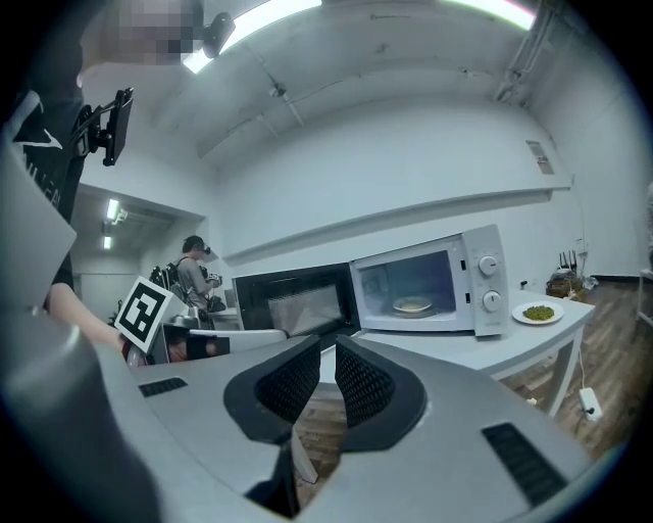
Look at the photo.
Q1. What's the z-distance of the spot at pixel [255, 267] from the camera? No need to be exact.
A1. 1.9 meters

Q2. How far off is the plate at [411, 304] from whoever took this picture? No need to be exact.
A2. 0.5 meters

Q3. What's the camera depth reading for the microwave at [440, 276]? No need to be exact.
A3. 0.5 meters

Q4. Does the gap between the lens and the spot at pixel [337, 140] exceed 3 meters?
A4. no

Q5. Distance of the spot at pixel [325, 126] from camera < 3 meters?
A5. yes

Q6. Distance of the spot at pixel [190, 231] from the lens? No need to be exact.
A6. 2.0 meters

